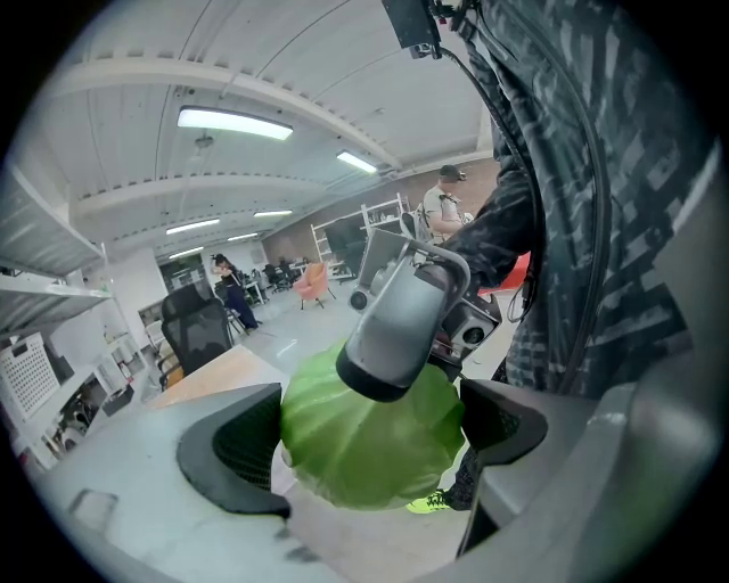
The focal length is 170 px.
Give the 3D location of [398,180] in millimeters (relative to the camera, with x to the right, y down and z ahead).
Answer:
(650, -2439, 3309)

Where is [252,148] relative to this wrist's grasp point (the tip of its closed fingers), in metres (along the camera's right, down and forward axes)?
(-1.655, -2.113, 1.626)

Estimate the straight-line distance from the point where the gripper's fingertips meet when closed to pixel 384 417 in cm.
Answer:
4.1

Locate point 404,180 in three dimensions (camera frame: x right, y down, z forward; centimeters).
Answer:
(79.1, -241.8, 326.8)

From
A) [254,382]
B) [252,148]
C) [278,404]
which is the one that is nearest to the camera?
[278,404]

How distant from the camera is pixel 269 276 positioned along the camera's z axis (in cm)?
415.8

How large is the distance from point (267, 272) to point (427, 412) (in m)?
4.902

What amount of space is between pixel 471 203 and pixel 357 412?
3876mm

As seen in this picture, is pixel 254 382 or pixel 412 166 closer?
pixel 254 382

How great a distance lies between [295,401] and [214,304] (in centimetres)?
110.4

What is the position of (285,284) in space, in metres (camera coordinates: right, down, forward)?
(-2.179, -0.229, 4.270)

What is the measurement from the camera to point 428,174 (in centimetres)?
306.9

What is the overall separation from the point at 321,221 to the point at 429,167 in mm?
2823

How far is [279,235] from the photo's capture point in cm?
441.2

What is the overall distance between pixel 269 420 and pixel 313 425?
0.096ft

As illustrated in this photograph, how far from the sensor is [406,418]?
71 mm

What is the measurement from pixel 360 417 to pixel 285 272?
472.3 centimetres

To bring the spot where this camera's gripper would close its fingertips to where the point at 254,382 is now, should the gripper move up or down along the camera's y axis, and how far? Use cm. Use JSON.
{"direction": "down", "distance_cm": 21.2}

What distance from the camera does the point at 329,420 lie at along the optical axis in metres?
0.068

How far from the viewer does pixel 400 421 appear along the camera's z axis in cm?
6.9

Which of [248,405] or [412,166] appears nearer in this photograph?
[248,405]

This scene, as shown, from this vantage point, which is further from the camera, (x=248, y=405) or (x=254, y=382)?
(x=254, y=382)

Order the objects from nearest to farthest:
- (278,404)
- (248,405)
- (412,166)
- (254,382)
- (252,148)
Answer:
(248,405) → (278,404) → (254,382) → (252,148) → (412,166)

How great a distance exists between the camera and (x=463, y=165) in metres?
2.736

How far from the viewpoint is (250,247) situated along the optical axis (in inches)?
168.10

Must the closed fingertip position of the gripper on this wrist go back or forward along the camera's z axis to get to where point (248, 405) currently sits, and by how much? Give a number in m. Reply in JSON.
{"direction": "back", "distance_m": 0.049}

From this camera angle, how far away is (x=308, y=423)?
6.9cm
